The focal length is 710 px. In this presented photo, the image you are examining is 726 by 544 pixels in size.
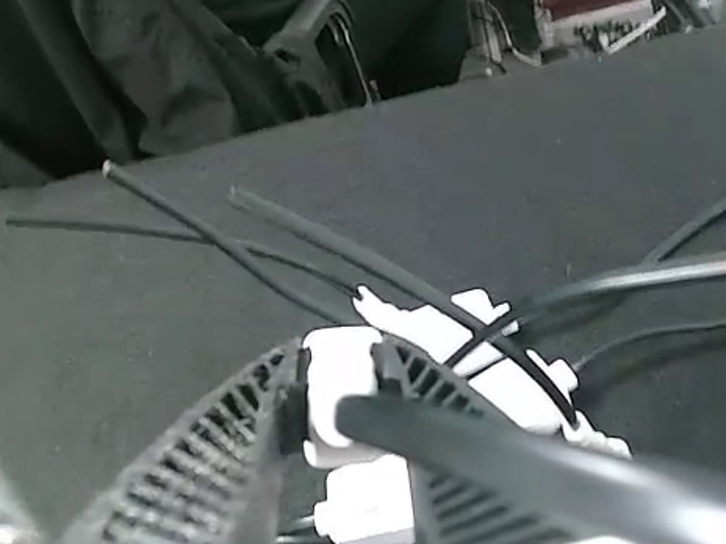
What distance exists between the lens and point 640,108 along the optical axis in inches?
14.30

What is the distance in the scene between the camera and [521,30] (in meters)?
1.493

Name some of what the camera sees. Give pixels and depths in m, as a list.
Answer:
- white plug [330,402]: 0.121 m

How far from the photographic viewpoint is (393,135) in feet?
1.340

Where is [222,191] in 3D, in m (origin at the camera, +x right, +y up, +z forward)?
(-0.083, 0.048, 0.422)

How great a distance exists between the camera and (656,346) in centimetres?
28.2

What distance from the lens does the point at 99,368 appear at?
14.27 inches

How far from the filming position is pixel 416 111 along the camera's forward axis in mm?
415

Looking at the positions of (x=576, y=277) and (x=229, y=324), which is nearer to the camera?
(x=576, y=277)

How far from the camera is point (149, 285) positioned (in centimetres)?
39.0

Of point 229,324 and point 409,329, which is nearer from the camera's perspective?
point 409,329

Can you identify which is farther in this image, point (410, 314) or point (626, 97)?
point (626, 97)

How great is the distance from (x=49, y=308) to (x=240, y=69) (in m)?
0.286

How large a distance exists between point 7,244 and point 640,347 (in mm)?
375

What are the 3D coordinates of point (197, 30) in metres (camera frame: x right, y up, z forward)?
(-0.128, 0.188, 0.550)

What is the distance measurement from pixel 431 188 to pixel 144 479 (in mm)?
295

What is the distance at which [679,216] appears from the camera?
1.037 feet

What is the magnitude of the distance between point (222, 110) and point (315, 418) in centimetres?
45.9
